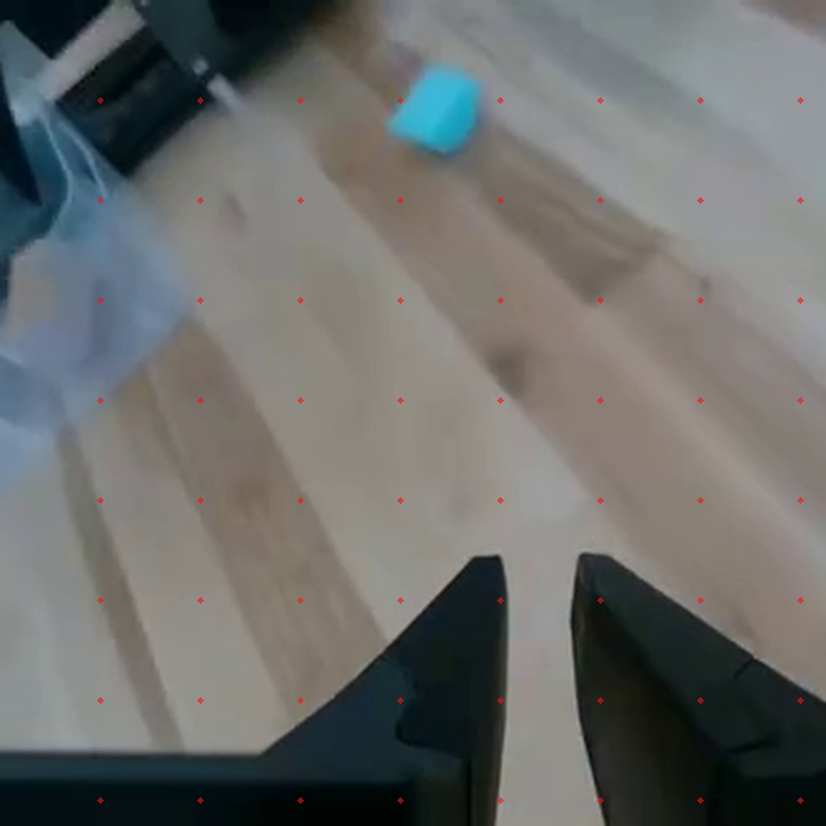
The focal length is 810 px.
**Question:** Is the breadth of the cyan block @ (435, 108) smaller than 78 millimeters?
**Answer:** yes

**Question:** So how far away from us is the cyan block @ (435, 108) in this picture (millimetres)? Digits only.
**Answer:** 351

